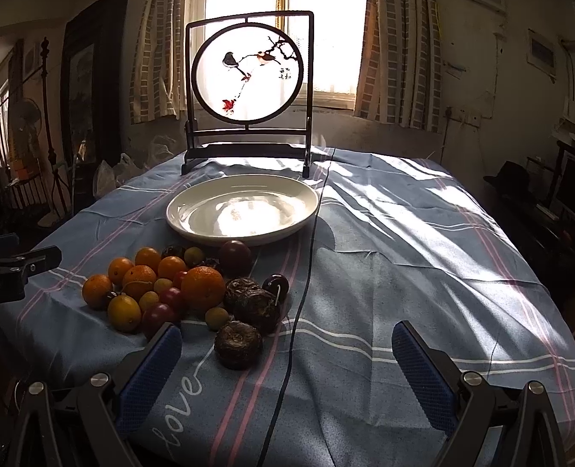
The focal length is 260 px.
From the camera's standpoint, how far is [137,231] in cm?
41.1

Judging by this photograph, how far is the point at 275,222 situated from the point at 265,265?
104mm

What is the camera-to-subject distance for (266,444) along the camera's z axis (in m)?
0.134

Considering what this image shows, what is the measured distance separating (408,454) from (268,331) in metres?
0.166

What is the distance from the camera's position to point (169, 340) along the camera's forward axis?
9.6 centimetres

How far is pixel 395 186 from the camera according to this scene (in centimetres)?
60.9

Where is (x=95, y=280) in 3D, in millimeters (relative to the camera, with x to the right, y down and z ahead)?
(-229, 52, 247)

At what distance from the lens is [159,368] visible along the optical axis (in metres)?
0.084

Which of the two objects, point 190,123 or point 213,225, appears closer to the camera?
point 213,225

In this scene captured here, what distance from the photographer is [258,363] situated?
200mm

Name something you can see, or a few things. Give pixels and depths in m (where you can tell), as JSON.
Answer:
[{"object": "plate", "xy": [244, 208], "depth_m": 0.463}, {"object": "brown wrinkled fruit", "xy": [238, 344], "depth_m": 0.197}, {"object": "thin black cable", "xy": [302, 302]}]

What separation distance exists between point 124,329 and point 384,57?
4.164 feet

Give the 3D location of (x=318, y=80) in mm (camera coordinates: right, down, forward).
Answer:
(162, -827, 1230)

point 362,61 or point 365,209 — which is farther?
point 362,61

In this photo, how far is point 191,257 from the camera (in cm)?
31.8

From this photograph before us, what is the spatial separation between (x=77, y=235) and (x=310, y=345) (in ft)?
1.558

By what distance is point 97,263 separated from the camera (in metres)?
0.326
